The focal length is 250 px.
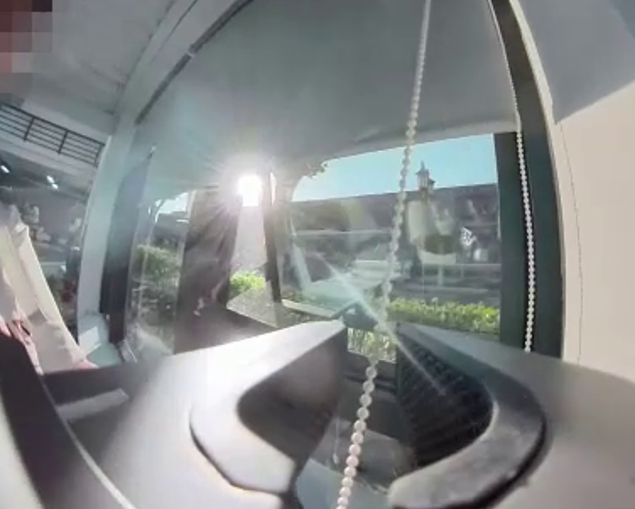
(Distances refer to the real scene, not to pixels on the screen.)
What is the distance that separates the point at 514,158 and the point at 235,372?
0.375 m

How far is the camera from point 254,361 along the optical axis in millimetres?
81

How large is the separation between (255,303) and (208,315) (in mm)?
224

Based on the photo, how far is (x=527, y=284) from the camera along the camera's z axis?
25.2cm

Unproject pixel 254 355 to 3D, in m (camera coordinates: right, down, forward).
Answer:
(-0.021, 0.033, 0.084)

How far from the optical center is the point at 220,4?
97.2cm

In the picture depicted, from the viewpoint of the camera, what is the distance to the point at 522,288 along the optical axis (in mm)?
255

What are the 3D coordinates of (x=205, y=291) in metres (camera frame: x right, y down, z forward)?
(-0.343, 0.119, 0.789)

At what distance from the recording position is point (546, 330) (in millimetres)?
219

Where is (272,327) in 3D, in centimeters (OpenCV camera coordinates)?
(-10.3, 16.5, 59.5)

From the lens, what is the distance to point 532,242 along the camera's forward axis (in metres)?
0.240

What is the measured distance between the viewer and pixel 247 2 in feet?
2.962

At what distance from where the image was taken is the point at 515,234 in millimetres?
261

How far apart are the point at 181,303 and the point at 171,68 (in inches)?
68.94

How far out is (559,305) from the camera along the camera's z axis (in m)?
0.208
